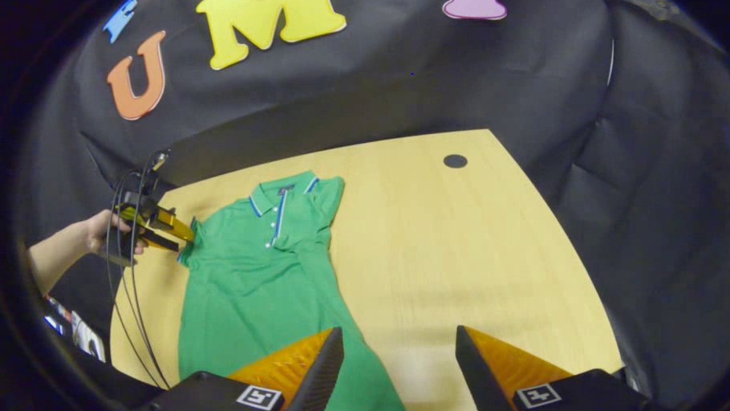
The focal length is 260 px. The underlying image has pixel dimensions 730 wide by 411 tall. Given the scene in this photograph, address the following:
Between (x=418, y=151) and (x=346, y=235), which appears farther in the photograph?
(x=418, y=151)

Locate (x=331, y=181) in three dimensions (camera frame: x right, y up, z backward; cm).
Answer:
(-7.4, 6.1, -56.2)

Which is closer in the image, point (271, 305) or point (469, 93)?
point (271, 305)

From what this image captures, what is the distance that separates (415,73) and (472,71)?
138 mm

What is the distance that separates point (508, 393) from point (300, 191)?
1.829 ft

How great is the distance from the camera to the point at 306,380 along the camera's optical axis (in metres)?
0.08

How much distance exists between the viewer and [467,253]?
364 mm

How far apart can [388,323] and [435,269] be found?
0.11 metres

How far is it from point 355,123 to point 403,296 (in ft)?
1.64

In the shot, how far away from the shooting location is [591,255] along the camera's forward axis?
63.8 cm

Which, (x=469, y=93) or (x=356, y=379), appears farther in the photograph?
(x=469, y=93)

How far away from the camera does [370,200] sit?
0.51 m

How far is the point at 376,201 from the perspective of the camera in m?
0.50

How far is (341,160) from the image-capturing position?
0.65m

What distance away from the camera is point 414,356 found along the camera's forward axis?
263 mm

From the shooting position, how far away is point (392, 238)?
42.1cm

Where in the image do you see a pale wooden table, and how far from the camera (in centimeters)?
(440,262), 36.4 centimeters

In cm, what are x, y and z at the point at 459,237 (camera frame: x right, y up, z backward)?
(15.1, -5.7, -39.2)
